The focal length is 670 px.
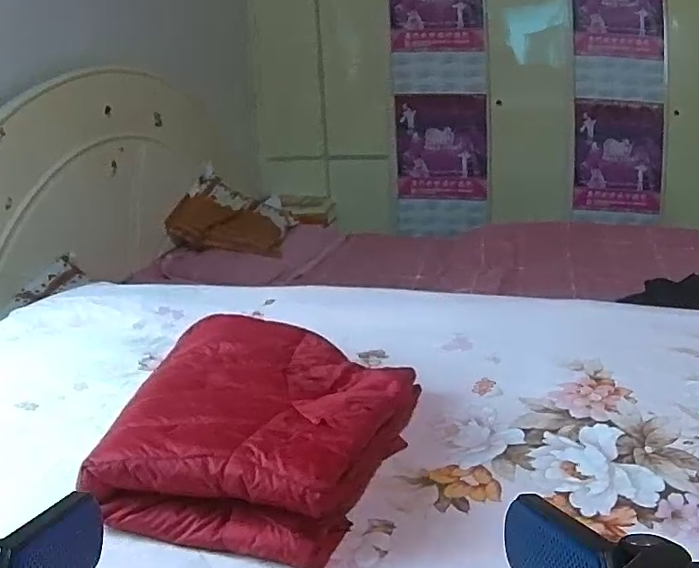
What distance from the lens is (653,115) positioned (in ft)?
8.12

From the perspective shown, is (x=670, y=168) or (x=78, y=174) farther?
(x=670, y=168)

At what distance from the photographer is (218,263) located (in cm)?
197.7

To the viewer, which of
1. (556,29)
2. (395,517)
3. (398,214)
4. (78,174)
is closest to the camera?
(395,517)

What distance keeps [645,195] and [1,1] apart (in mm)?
2415

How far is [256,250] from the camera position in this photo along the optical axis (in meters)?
2.09

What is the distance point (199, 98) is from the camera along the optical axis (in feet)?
7.53

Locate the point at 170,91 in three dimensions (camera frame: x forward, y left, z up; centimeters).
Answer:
(203.0, 56.3, 62.3)

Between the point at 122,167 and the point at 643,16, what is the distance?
2047mm

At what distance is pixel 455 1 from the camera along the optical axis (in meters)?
2.52

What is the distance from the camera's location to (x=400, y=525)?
0.48 meters

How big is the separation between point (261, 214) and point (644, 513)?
1867mm

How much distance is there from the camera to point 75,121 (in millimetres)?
1570

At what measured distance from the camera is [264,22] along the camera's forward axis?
8.876 ft

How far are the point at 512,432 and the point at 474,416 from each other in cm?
4.7

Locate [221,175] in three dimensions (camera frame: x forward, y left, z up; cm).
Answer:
(240.7, 46.5, 40.3)

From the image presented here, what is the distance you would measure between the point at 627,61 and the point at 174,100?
175.1 centimetres

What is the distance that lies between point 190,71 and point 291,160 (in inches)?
29.91

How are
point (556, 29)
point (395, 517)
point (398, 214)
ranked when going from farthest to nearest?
point (398, 214), point (556, 29), point (395, 517)

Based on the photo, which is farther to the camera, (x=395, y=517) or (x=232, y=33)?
(x=232, y=33)

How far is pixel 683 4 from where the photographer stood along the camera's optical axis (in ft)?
7.54

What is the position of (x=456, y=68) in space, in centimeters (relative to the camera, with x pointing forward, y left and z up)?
(261.2, -43.8, 88.1)

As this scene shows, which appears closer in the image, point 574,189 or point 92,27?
point 92,27
